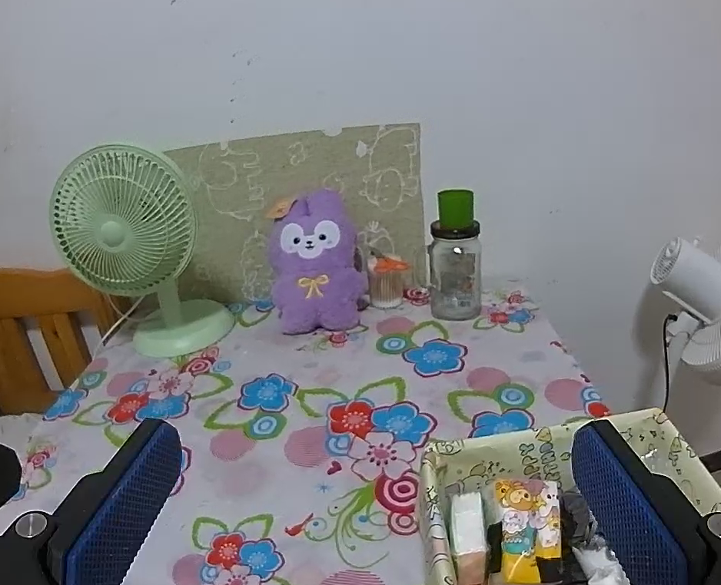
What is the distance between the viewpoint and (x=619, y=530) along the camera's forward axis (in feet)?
0.264

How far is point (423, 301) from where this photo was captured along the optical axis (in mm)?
770

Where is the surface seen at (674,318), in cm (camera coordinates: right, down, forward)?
(54.7, 4.7, 69.7)

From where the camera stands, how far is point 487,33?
0.657 m

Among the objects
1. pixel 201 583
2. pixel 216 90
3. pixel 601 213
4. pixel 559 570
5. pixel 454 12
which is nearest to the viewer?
pixel 559 570

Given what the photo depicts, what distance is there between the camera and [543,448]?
12.43 inches

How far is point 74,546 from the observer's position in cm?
6.3

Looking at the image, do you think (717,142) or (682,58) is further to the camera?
(717,142)

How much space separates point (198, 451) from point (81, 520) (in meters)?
0.438

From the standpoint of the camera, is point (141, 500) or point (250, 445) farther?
point (250, 445)

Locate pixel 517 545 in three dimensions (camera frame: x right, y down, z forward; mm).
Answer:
(95, 155, 248)

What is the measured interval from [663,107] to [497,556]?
814 mm

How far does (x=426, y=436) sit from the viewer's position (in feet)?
1.536

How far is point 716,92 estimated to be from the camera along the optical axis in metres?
0.665

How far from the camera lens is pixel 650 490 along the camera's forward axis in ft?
0.247

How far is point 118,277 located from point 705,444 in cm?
143.7

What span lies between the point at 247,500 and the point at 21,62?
856 millimetres

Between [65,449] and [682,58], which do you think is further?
[682,58]

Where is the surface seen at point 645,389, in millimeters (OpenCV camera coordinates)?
(647, 223, 924)

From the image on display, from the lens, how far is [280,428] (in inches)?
19.68

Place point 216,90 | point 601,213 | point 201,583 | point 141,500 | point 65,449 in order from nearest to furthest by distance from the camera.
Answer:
point 141,500 < point 201,583 < point 65,449 < point 216,90 < point 601,213

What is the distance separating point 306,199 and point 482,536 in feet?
1.956

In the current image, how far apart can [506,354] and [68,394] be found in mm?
616
